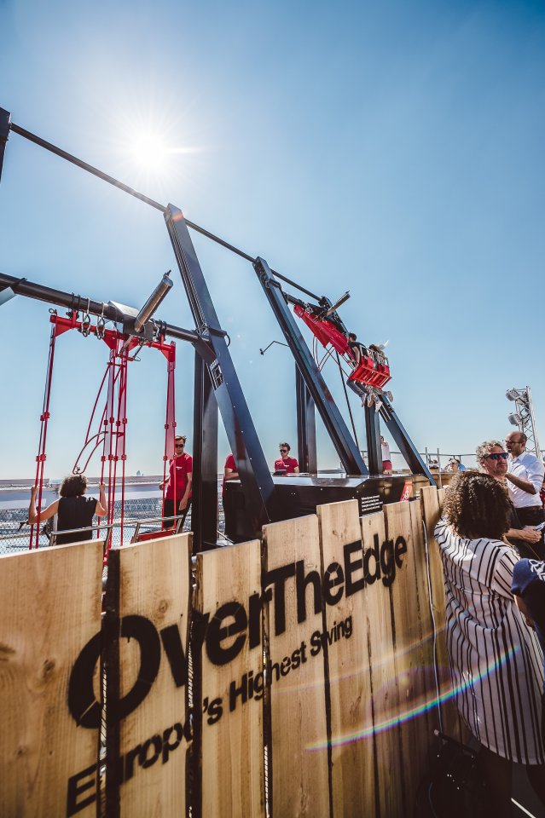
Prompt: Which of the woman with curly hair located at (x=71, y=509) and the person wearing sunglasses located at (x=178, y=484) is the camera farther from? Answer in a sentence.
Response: Comparing the woman with curly hair located at (x=71, y=509) with the person wearing sunglasses located at (x=178, y=484), the object at greater depth is the person wearing sunglasses.

